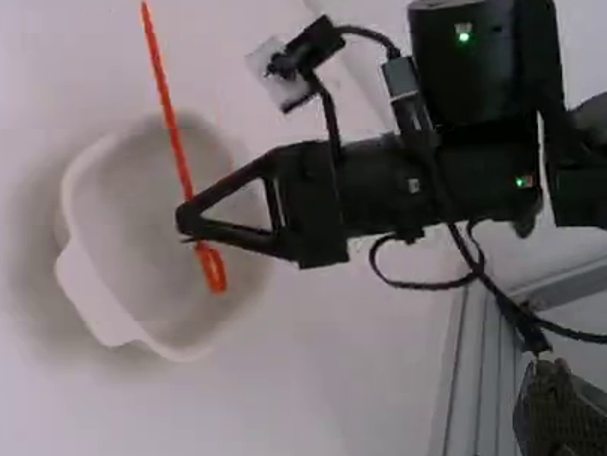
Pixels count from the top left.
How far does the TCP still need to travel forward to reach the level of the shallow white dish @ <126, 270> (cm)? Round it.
around 25 cm
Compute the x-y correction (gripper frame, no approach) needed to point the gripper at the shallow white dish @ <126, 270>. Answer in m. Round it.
0.07 m left and 0.15 m down
